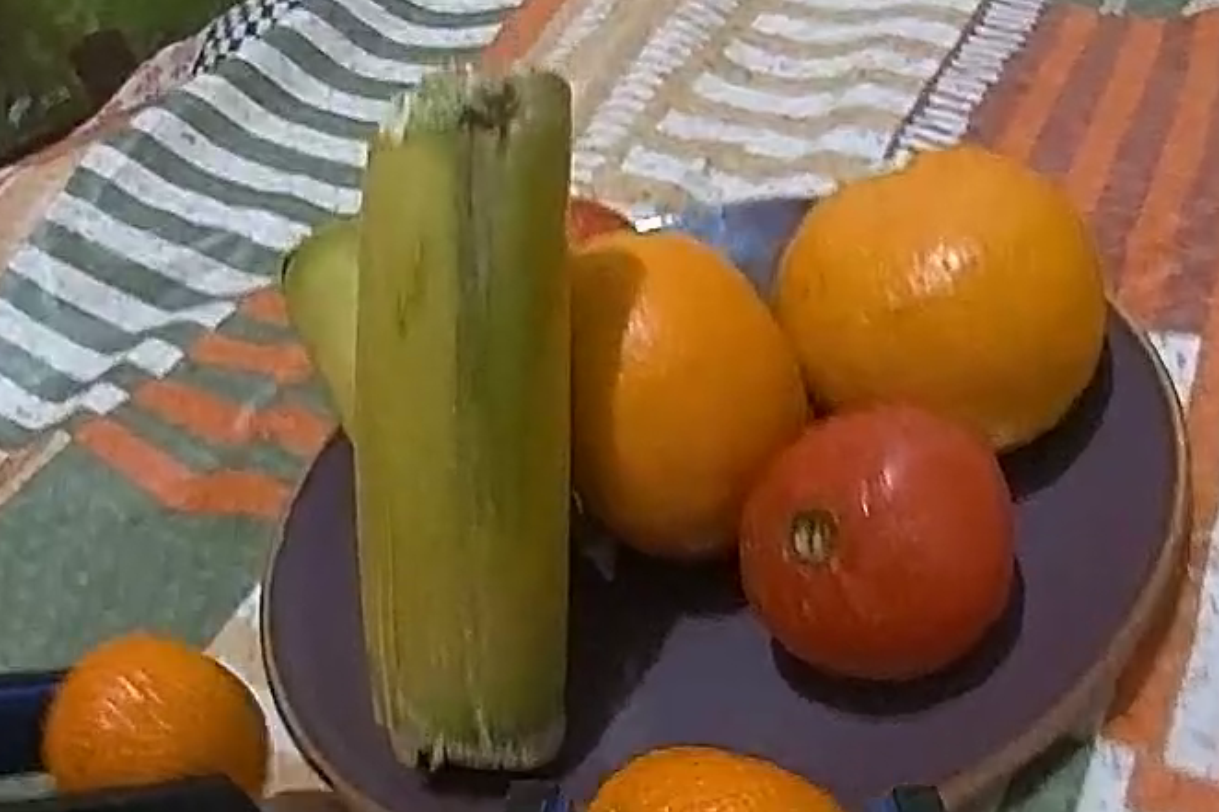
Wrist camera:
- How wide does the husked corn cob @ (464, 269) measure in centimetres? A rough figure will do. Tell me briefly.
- Close to 3 cm.
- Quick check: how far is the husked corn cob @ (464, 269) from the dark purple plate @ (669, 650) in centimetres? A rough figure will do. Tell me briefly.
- Straight line: 9 cm.
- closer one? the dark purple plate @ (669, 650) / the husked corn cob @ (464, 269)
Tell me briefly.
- The husked corn cob, it seems.
